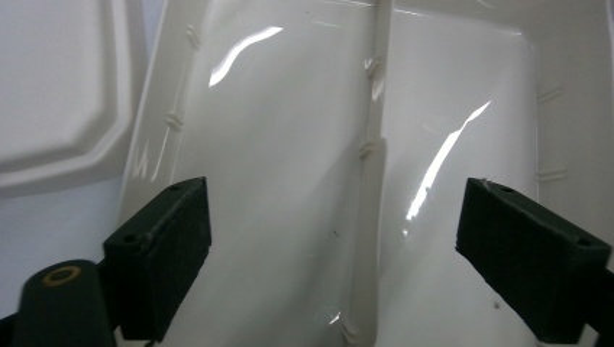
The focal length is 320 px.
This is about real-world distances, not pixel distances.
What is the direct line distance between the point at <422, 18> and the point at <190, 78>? 12.0 centimetres
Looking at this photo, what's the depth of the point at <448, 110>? 15.6 centimetres
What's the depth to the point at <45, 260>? 13.1 centimetres
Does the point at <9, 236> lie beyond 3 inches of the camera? yes
